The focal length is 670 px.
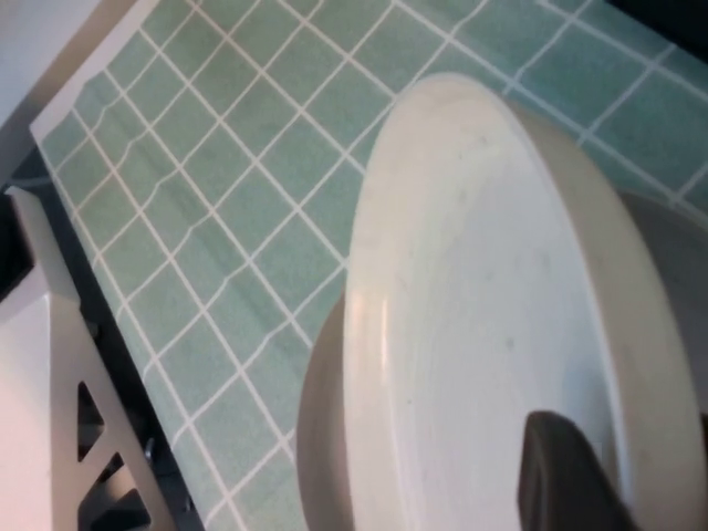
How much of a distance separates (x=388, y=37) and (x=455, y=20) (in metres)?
0.039

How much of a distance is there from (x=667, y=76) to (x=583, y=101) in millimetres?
35

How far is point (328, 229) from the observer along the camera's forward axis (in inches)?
13.88

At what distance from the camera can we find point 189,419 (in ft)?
1.182

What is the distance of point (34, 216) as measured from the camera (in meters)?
0.464

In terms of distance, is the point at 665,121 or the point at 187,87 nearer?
the point at 665,121

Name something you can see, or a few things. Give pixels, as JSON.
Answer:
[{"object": "grey plate", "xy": [321, 443]}]

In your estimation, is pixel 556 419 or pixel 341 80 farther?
pixel 341 80

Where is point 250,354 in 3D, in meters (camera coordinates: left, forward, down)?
(0.050, 0.352, 0.043)

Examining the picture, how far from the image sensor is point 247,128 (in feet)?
1.330

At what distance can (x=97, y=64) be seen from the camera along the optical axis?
0.490 m

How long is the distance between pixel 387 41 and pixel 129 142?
19.3 centimetres

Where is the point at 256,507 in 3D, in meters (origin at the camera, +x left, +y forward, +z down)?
(0.043, 0.324, 0.113)

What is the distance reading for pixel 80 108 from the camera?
495 millimetres

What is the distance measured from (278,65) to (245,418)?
21.1cm

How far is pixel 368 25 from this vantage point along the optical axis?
0.381m

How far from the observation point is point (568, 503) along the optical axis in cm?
8.3
